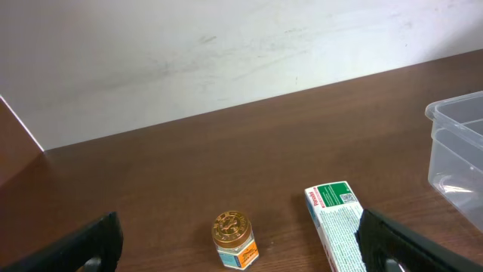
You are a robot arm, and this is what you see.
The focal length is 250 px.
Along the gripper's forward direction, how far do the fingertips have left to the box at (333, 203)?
roughly 13.7 cm
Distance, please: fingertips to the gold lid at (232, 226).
roughly 15.5 cm
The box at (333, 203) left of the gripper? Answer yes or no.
no
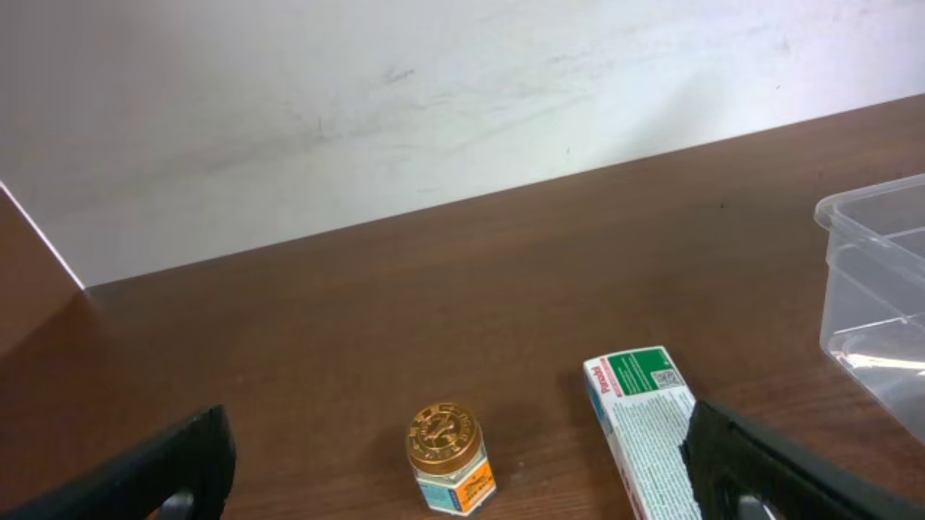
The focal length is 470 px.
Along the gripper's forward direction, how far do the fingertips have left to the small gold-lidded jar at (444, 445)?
roughly 10.0 cm
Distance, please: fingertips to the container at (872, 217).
roughly 28.6 cm
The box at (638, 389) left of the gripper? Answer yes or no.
no
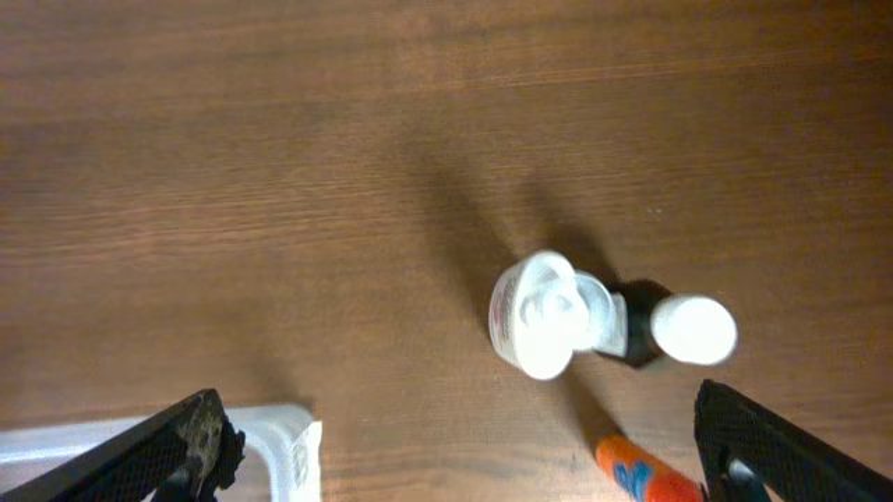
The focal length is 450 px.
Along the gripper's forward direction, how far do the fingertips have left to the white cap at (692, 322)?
roughly 10.4 cm
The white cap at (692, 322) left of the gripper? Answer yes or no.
no
